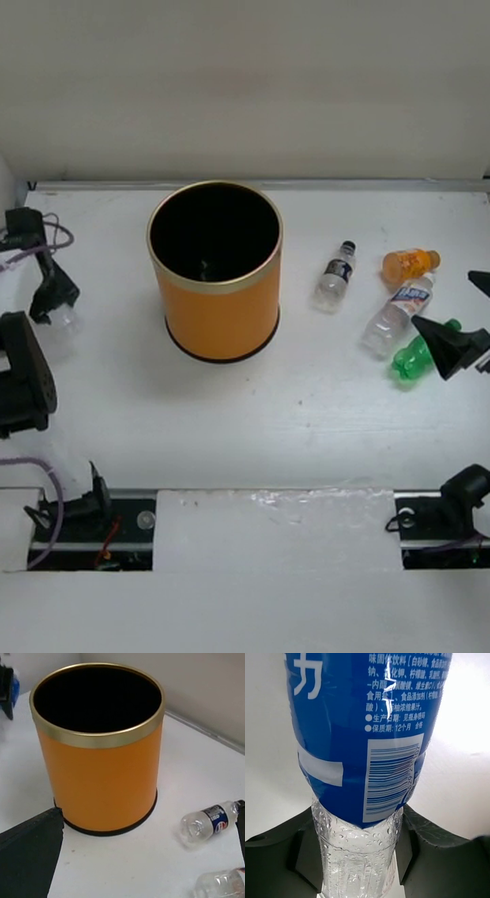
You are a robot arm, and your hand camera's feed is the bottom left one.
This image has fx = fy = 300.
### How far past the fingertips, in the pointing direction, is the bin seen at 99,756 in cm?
23.1 cm

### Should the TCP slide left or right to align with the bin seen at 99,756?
left

